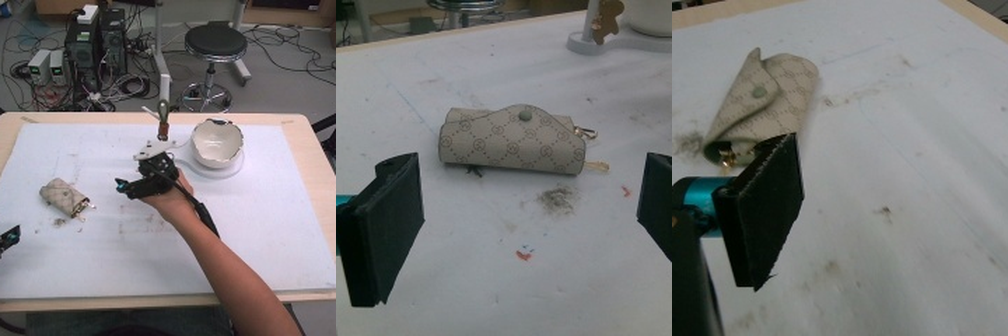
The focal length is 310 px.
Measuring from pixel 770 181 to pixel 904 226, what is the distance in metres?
0.128

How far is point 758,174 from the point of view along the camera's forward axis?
3.28 inches

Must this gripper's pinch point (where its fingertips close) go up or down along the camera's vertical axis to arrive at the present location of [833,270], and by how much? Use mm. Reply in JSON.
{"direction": "down", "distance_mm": 54}

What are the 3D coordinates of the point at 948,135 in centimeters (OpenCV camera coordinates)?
(9.0, -2.7, 24.3)

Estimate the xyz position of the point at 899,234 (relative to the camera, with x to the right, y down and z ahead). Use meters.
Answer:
(0.038, 0.043, 0.192)

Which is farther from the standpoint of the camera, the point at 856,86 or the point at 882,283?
the point at 856,86

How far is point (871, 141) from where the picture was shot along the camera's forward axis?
0.795 feet

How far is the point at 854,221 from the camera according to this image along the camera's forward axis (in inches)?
7.89

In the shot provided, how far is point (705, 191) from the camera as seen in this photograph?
0.282 ft

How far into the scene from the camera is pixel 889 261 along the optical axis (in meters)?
0.182

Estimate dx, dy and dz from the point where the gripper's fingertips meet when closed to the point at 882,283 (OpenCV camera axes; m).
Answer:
(-0.001, 0.061, 0.065)

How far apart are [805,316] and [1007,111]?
23.3 cm

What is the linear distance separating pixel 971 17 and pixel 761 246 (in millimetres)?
401

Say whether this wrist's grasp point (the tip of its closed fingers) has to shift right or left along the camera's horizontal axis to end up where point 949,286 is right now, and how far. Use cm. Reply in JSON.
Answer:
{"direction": "right", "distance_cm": 3.8}

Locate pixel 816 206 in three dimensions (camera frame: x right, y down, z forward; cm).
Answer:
(-1.5, 2.6, 20.9)

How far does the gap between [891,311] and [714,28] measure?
0.342 metres

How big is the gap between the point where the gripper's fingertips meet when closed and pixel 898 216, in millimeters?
95

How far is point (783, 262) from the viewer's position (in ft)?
0.615

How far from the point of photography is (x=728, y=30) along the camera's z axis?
0.355 meters

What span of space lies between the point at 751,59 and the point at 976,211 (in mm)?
216

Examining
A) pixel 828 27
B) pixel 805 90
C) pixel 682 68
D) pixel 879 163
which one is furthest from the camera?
pixel 828 27

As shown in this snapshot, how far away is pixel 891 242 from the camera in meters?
0.189

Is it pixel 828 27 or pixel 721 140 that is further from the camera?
pixel 828 27

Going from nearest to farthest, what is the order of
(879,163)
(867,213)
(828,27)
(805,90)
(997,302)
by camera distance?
(997,302), (867,213), (879,163), (805,90), (828,27)

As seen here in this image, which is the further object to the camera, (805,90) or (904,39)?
(904,39)

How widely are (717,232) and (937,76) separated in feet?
0.882

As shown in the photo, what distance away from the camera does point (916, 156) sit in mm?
231
